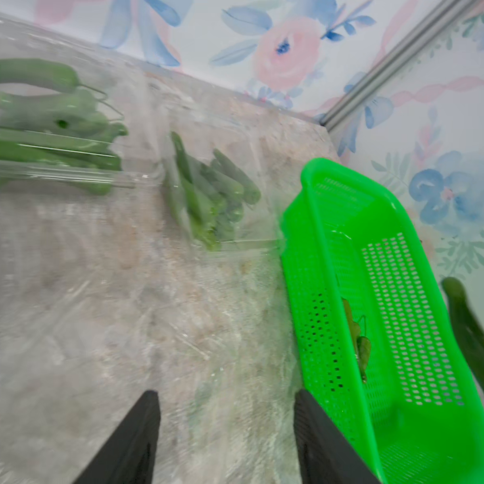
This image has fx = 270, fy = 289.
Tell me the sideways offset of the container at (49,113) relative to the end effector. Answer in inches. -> 6.0 inches left
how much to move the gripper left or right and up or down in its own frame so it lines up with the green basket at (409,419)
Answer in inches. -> 10.5 inches right and 11.9 inches down
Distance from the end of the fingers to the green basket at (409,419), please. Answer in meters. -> about 0.442 meters
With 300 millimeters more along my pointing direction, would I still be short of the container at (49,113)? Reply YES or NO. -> NO
